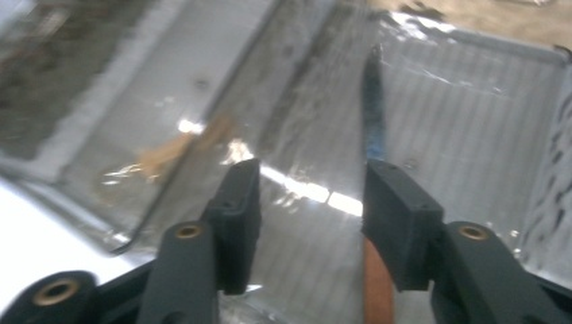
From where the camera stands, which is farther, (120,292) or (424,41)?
(424,41)

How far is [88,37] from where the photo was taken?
0.26 metres

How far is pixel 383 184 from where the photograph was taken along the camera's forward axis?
3.31 inches

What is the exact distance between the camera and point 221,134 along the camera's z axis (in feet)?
0.57

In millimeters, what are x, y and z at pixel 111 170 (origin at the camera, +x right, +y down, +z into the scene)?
(-146, 7, 244)

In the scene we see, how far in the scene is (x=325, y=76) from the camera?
238 millimetres

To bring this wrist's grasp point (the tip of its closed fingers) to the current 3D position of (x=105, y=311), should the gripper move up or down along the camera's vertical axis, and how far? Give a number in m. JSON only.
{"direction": "down", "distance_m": 0.024}

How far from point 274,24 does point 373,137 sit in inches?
4.02

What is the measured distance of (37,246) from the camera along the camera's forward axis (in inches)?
9.18

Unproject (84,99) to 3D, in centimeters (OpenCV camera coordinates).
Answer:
(-18.8, -5.8, 27.2)

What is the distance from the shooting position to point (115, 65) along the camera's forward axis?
10.81 inches

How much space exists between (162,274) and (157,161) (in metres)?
0.20

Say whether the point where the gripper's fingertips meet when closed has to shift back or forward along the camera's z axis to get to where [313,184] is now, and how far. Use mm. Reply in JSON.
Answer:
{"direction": "forward", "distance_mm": 98}

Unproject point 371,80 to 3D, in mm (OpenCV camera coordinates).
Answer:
(68, -64, 232)

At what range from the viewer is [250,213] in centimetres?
8.0

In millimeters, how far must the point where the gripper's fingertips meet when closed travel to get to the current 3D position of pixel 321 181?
100

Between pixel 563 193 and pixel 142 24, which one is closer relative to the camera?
pixel 563 193

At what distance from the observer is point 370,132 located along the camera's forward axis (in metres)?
0.21

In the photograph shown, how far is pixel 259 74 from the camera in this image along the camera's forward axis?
0.617ft

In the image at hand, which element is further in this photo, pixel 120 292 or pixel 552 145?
pixel 552 145

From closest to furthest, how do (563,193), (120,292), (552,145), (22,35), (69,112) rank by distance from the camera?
1. (120,292)
2. (563,193)
3. (552,145)
4. (22,35)
5. (69,112)

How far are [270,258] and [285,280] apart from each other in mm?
17

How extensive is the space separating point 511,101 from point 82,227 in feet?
1.11

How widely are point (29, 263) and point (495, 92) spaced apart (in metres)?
0.38

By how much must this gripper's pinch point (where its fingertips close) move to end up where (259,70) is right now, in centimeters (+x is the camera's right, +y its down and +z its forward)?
(-2.5, -6.4, 7.4)

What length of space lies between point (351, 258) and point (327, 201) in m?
0.04

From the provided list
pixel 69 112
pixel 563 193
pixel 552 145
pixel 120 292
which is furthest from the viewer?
pixel 69 112
